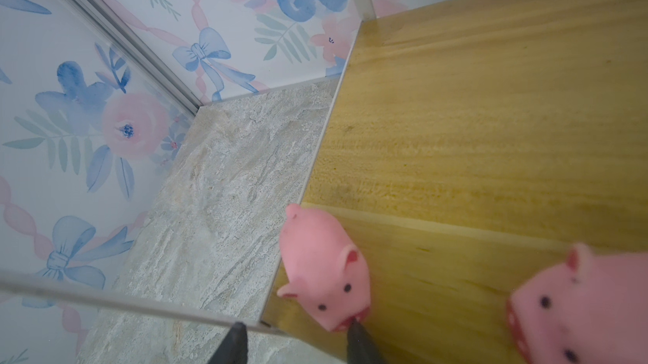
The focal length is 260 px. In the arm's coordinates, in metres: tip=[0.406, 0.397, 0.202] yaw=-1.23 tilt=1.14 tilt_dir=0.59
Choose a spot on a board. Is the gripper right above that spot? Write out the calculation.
Board: pixel (488, 116)
Where the gripper would land: (315, 342)
Error right in the image: about 0.090 m
Error up in the image: about 0.078 m
Image right, in the arm's axes = (cos(yaw), sin(yaw)) = (cos(-1.23), sin(-1.23)) = (0.334, -0.942)
Image up, in the arm's axes = (-sin(yaw), cos(yaw)) = (0.942, 0.334)
Move = error right * image right + error up * image up = 0.090 * (0.334, -0.942) + 0.078 * (0.942, 0.334) = (0.104, -0.059) m
Target = tip + move = (0.406, 0.397) + (0.104, -0.059) = (0.510, 0.338) m
Distance to move = sqrt(0.104^2 + (-0.059)^2) = 0.120 m
Lined up (within 0.02 m)? 0.120 >= 0.02, so no
